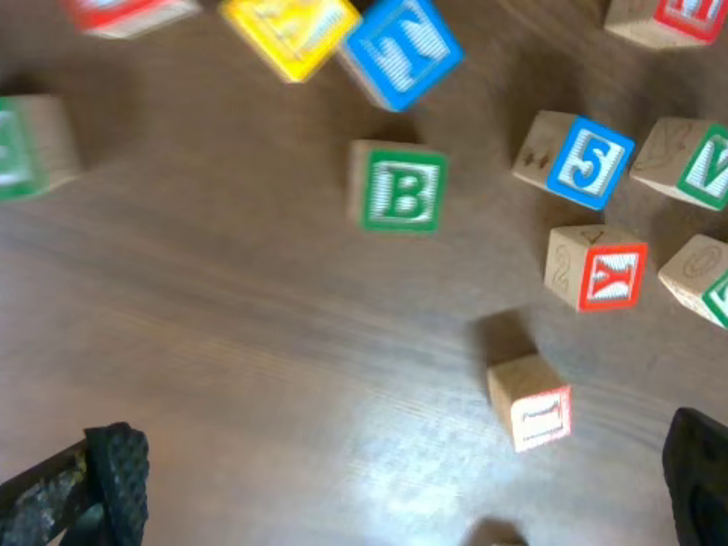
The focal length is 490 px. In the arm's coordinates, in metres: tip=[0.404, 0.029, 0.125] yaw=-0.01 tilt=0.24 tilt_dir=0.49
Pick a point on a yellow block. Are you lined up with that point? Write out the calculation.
Yellow block: pixel (296, 29)
Where the gripper would land: (326, 251)
Error right in the image ~ -0.010 m
Error up in the image ~ 0.084 m
Image right, in the arm's axes = (cos(yaw), sin(yaw)) = (cos(-0.01), sin(-0.01)) = (1.000, -0.010)
Image up, in the arm's axes = (-sin(yaw), cos(yaw)) = (0.010, 1.000)
Move = error right * image right + error up * image up = -0.010 * (1.000, -0.010) + 0.084 * (0.010, 1.000) = (-0.009, 0.084) m
New position = tip + move = (0.404, 0.029) + (-0.009, 0.084) = (0.395, 0.113) m
Length of the move = sqrt((-0.009)**2 + 0.084**2) = 0.084 m
Lined up (within 0.02 m)? 0.084 >= 0.02, so no
